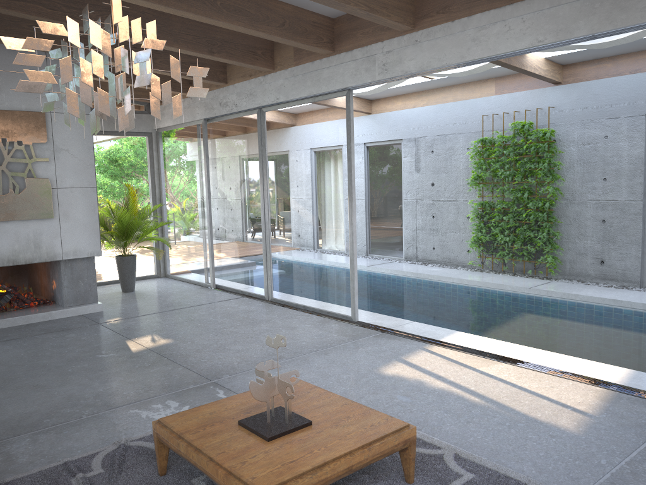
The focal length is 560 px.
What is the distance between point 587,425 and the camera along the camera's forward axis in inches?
149

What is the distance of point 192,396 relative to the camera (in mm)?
4531

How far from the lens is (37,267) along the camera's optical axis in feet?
27.7

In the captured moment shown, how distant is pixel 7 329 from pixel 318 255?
396cm

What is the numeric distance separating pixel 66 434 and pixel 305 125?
4.56 m

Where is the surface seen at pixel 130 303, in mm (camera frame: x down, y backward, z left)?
(896, -8229, 2835)

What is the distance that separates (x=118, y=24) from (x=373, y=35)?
13.3 ft

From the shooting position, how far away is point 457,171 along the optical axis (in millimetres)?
10351

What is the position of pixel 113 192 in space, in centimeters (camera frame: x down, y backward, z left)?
(-88, -990, 370)

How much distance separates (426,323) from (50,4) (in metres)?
5.32

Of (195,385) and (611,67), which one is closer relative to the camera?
(195,385)

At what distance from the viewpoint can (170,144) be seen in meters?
9.88

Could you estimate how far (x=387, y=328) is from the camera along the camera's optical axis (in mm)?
6377

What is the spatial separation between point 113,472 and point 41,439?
0.85 m

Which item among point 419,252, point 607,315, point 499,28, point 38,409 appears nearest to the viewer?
point 38,409

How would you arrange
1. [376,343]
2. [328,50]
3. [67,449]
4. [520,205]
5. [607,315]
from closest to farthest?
[67,449]
[376,343]
[328,50]
[607,315]
[520,205]

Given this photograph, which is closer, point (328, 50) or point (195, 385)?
point (195, 385)

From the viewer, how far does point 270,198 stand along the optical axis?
7840 mm

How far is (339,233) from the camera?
681 cm

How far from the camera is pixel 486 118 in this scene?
9.79 metres

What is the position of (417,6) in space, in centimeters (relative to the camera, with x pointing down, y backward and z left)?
(-227, -539, -91)

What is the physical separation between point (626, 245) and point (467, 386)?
5036 mm

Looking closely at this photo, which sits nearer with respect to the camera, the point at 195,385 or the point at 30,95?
the point at 195,385
